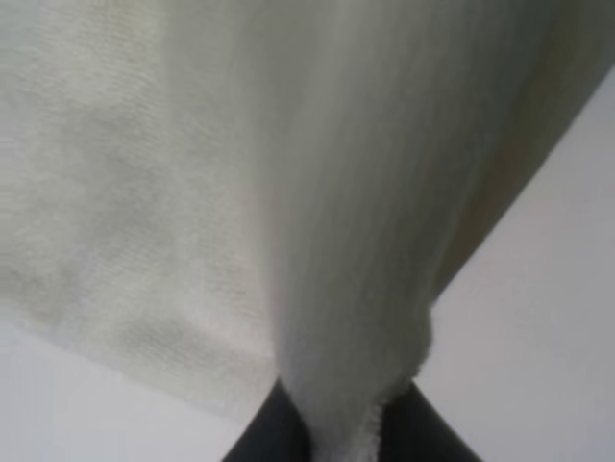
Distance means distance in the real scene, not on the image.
The segment joining pixel x=165, y=379 and pixel x=569, y=256 has a length of 13 centimetres.
Looking through the camera, pixel x=489, y=262 is about 17 centimetres away.
The depth of pixel x=569, y=256 is 17 centimetres.
The z-distance from the camera to pixel x=60, y=363 is 19 centimetres.
The distance from the camera to pixel x=165, y=379 is 19 centimetres.
The distance from the camera to pixel x=598, y=402 comes out to 20 centimetres.
The straight-line distance between pixel x=489, y=262 and pixel x=43, y=422 is 16 centimetres.
